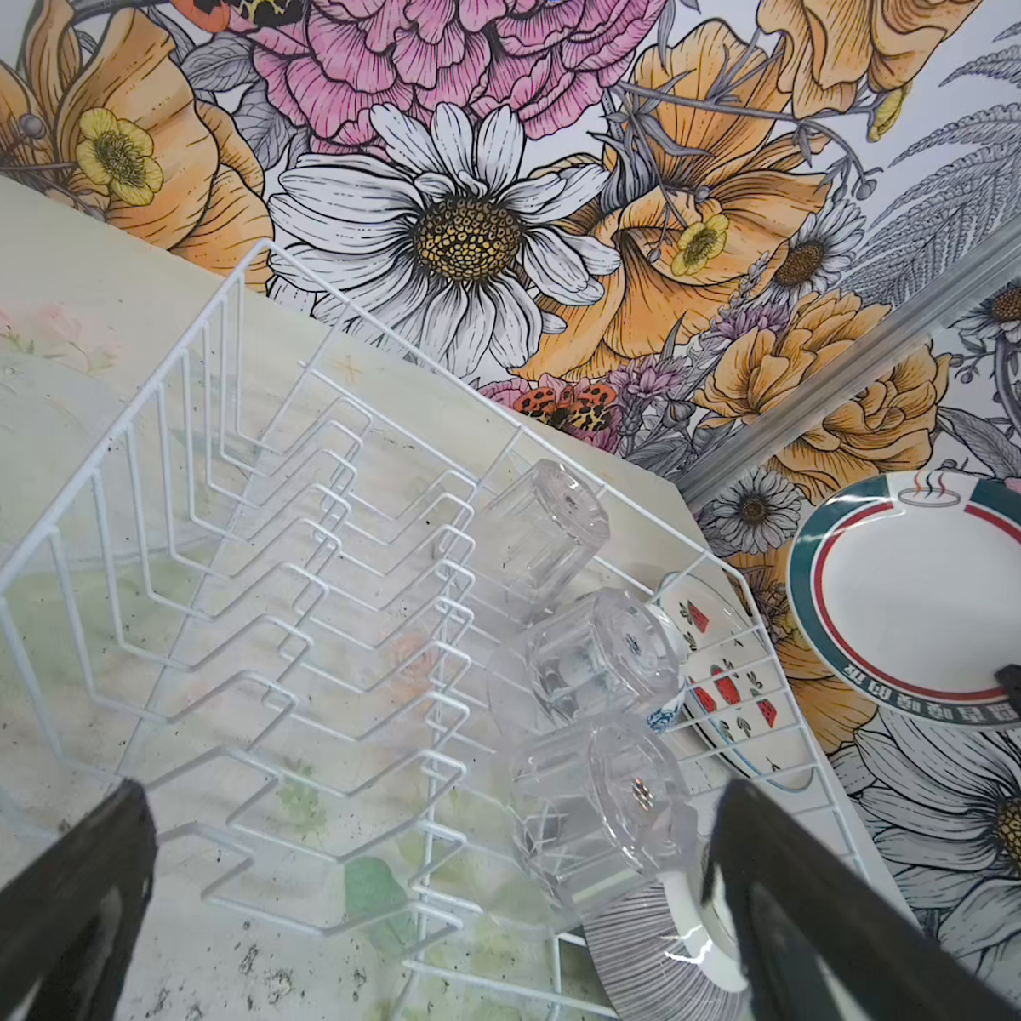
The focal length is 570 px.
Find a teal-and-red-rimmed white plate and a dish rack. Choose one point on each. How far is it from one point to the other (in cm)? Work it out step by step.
Teal-and-red-rimmed white plate: at (943, 583), depth: about 45.9 cm
Dish rack: at (223, 635), depth: about 30.8 cm
Gap across the image: about 52.2 cm
Depth gap = 45.9 - 30.8 = 15.1 cm
Straight-line distance = sqrt(gap across the image^2 + depth gap^2) = sqrt(52.2^2 + 15.1^2) = 54.3 cm
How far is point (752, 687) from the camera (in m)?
0.600
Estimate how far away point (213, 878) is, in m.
0.242
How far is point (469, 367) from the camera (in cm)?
65.5
